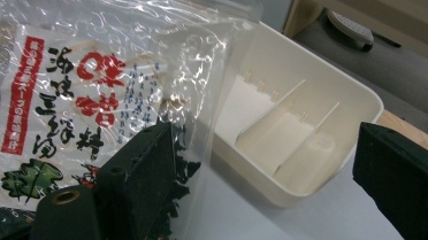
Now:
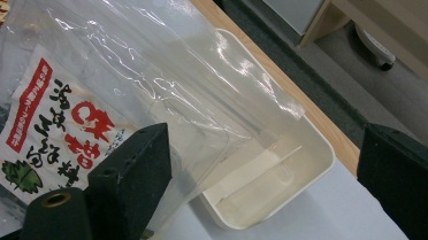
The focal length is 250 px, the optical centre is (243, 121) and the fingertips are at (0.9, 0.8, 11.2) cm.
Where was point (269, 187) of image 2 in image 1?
[313, 157]
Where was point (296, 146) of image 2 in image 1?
[332, 105]
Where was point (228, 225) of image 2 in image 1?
[292, 194]
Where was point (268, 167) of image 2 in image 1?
[304, 137]
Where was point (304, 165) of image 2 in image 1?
[343, 126]
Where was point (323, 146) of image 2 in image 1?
[364, 94]
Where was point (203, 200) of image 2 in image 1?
[255, 175]
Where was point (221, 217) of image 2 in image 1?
[282, 187]
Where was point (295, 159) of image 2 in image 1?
[332, 120]
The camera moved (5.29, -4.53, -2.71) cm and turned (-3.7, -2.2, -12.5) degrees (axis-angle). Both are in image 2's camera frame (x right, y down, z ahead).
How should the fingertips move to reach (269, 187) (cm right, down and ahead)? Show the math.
Match in image 1: (313, 157)
Lens distortion: small
Corrected for the turn = (313, 157) rotated by (3.7, 2.2, 12.5) degrees = (315, 156)
Parallax in x = 315 − 269 = 46 px
Pixels from centre = 315 − 243 = 72 px
Depth = (focal length × move right − pixels from centre × move ahead) / parallax = (250 × 5.29 − 72 × (-2.71)) / 46 = (1322.5 − (-195.12)) / 46 = 1517.62 / 46 = 33.0 cm
Right of the camera = (x − centre x) × depth / focal length = (269 − 243) × 33.0 / 250 = 3.4 cm
Down from the camera = (y − centre y) × depth / focal length = (187 − 121) × 33.0 / 250 = 8.7 cm
From the fingertips = (right, down, depth) − fingertips = (3.4, 8.7, 33.0) − (0.9, 0.8, 11.2) = (2.5, 7.9, 21.8) cm
Between the fingers? no
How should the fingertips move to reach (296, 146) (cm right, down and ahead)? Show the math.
Match in image 1: (332, 105)
Lens distortion: small
Corrected for the turn = (332, 105) rotated by (3.7, 2.2, 12.5) degrees = (346, 110)
Parallax in x = 346 − 296 = 50 px
Pixels from centre = 346 − 243 = 103 px
Depth = (focal length × move right − pixels from centre × move ahead) / parallax = (250 × 5.29 − 103 × (-2.71)) / 50 = (1322.5 − (-279.13)) / 50 = 1601.63 / 50 = 32.0 cm
Right of the camera = (x − centre x) × depth / focal length = (296 − 243) × 32.0 / 250 = 6.8 cm
Down from the camera = (y − centre y) × depth / focal length = (146 − 121) × 32.0 / 250 = 3.2 cm
From the fingertips = (right, down, depth) − fingertips = (6.8, 3.2, 32.0) − (0.9, 0.8, 11.2) = (5.9, 2.4, 20.8) cm
Between the fingers? no
